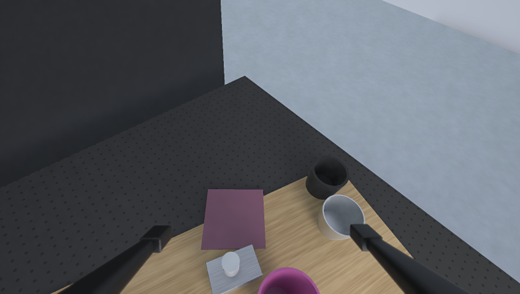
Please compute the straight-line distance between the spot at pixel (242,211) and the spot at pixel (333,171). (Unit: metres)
0.197
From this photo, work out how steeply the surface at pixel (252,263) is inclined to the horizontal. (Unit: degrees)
0
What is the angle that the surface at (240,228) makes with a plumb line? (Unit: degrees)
90
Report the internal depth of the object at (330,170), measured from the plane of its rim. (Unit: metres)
0.057
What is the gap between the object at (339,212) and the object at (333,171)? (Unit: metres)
0.011
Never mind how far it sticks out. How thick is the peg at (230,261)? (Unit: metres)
0.021
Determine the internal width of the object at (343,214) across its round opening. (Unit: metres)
0.066
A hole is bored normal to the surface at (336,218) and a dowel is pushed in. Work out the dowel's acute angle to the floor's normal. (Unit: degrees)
1
